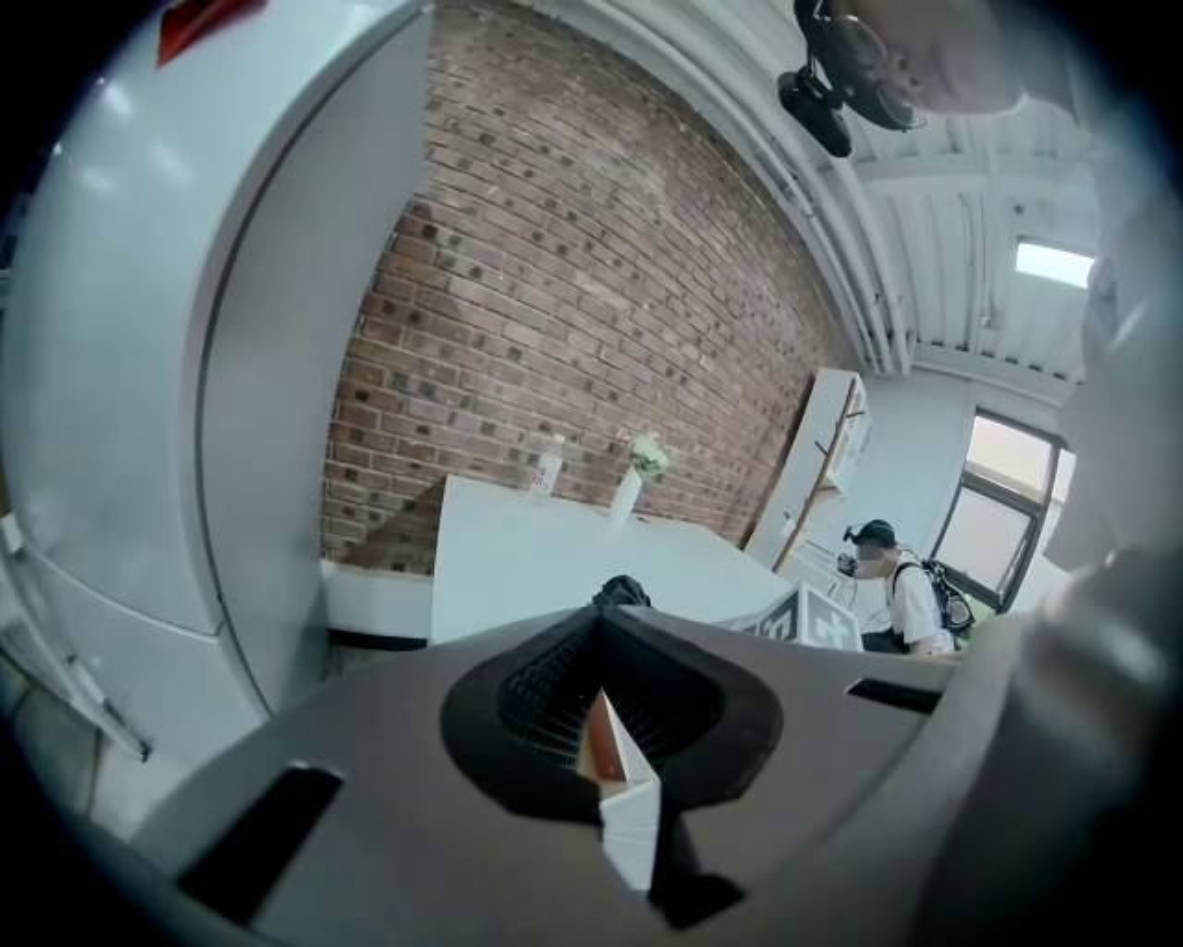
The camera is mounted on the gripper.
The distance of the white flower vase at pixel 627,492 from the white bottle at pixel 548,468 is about 28.8 cm.
